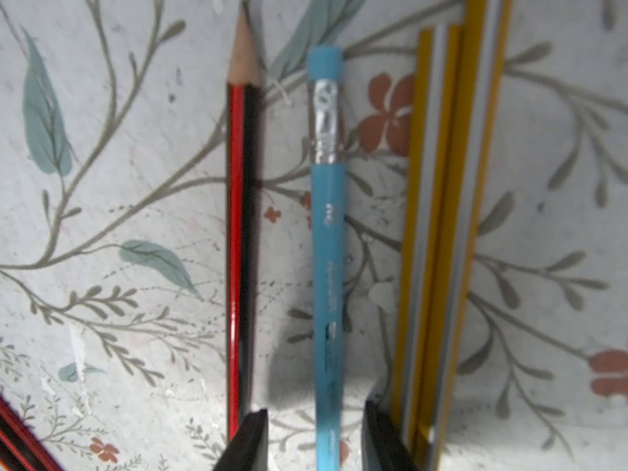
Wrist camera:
<question>wrist cam: the slim light-blue pencil at pixel (324, 58) above or below the jaws' center line, how far
Report lengths in cm. Use signs: + is down.</question>
<answer>-9.0</answer>
